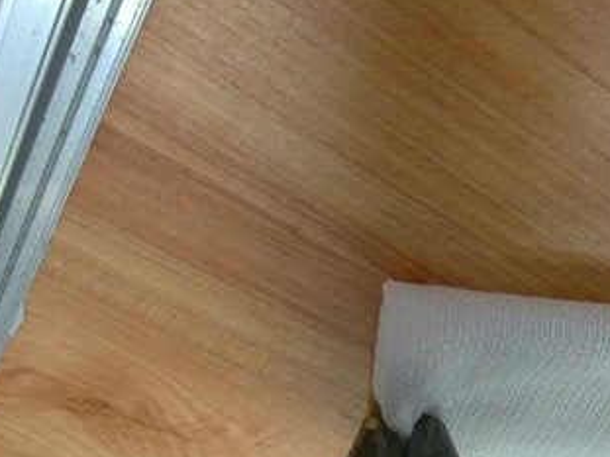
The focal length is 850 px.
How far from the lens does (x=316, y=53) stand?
110 mm

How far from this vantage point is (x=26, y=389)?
0.155 metres

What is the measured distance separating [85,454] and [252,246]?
2.49 inches

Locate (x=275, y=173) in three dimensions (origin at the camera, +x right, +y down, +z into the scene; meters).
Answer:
(-0.004, -0.007, 0.121)

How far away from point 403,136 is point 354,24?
0.63 inches

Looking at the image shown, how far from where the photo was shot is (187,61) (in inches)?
4.47

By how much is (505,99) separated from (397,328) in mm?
40

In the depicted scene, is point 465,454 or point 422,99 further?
point 465,454

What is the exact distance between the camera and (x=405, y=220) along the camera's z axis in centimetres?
12.1

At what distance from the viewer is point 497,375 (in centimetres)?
13.3

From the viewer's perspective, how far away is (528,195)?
116mm

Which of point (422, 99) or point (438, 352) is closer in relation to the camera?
point (422, 99)

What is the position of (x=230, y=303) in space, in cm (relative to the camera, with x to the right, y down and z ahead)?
(-1.1, 1.2, 13.6)

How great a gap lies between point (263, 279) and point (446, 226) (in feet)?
0.098

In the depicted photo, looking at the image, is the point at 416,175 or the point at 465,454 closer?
the point at 416,175

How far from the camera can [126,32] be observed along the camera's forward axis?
116 millimetres

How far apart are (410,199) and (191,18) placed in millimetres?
37

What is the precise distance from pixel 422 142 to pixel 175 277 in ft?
0.149

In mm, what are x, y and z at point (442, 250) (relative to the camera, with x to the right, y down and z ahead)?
(20, 3, 123)

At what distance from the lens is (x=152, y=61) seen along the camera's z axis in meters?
0.114

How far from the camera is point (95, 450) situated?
6.40 inches
